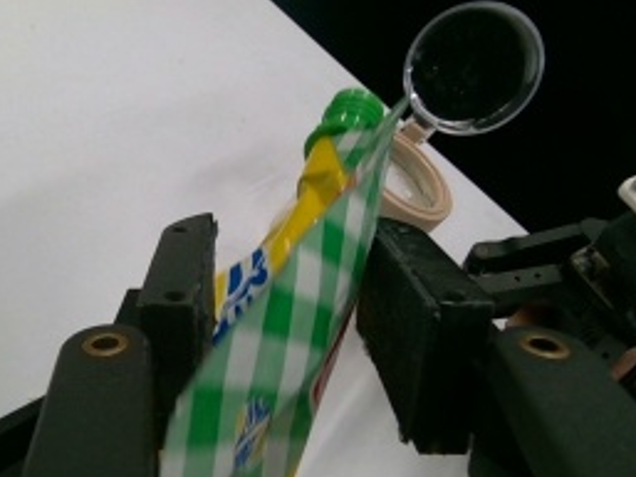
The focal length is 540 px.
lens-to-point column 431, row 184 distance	36.0 centimetres
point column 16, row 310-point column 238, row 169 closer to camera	point column 16, row 310
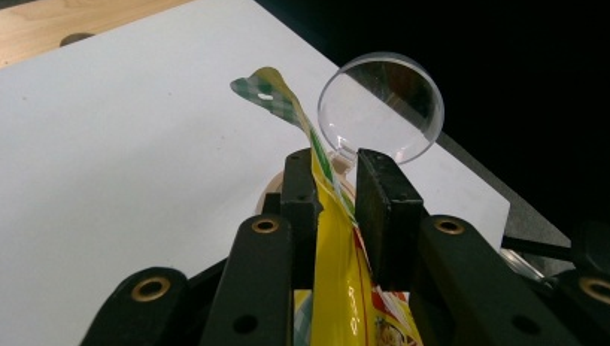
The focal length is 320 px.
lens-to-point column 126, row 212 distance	26.3 centimetres
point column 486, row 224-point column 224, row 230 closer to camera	point column 224, row 230
